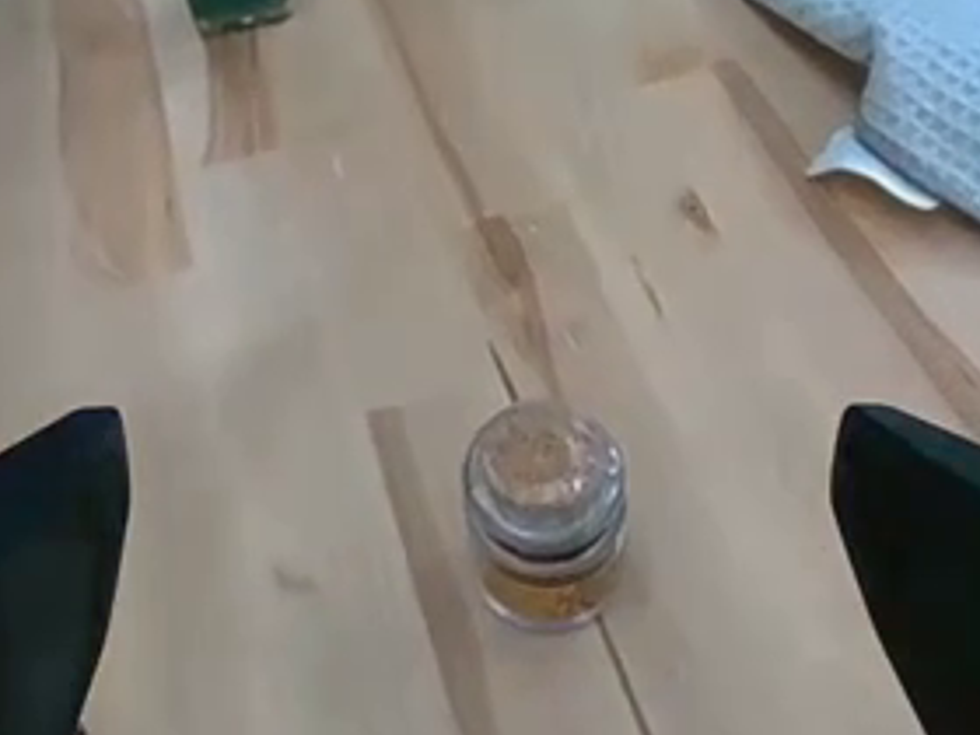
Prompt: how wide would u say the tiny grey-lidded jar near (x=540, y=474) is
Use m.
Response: It's about 0.038m across.

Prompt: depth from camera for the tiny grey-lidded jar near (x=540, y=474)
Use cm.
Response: Roughly 26.8cm.

